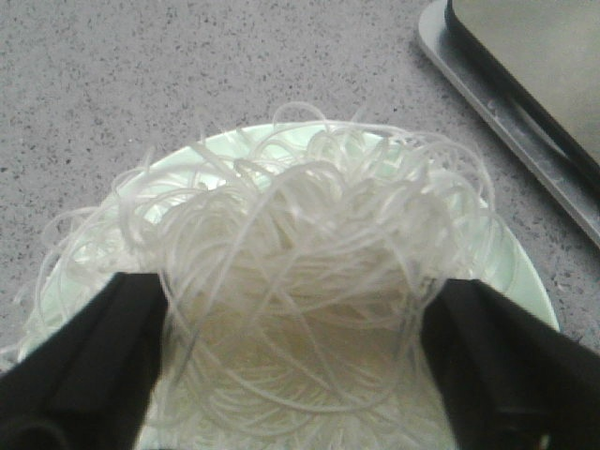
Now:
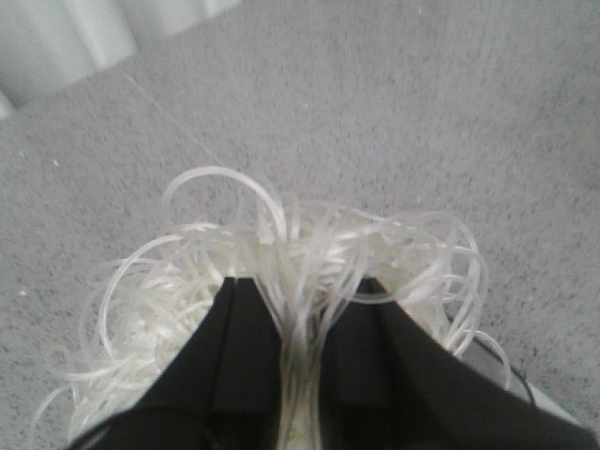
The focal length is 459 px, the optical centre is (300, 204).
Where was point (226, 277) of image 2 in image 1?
on the gripper
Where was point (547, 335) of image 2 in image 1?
out of view
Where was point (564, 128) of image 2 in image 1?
out of view
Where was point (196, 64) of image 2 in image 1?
out of view
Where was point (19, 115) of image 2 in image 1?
out of view
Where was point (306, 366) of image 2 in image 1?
moved
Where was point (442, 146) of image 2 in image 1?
out of view
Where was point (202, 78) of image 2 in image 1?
out of view
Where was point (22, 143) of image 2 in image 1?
out of view
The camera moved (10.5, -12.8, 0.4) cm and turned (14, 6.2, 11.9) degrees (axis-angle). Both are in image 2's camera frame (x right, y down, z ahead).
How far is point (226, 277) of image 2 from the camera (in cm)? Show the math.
In image 1: it moves with the camera, so can't triangulate
Depth by eye ≈ 11.5 cm
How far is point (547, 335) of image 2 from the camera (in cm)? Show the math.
In image 1: out of view, so can't triangulate
Depth by eye ≈ 24.7 cm
